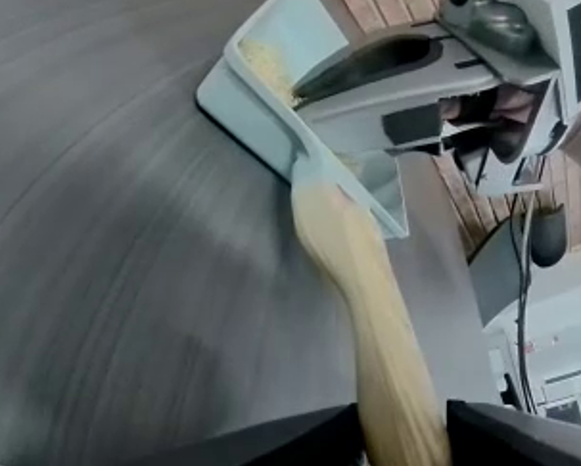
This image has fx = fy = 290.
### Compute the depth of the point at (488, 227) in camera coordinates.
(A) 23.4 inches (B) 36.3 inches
(B) 36.3 inches

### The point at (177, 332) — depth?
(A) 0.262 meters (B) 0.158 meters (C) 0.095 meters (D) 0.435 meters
(C) 0.095 meters

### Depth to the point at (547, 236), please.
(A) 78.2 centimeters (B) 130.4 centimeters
(A) 78.2 centimeters

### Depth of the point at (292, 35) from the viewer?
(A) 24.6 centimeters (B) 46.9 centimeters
(A) 24.6 centimeters

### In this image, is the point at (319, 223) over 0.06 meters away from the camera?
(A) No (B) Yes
(B) Yes

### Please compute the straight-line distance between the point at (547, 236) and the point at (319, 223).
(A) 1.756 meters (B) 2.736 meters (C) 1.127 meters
(C) 1.127 meters

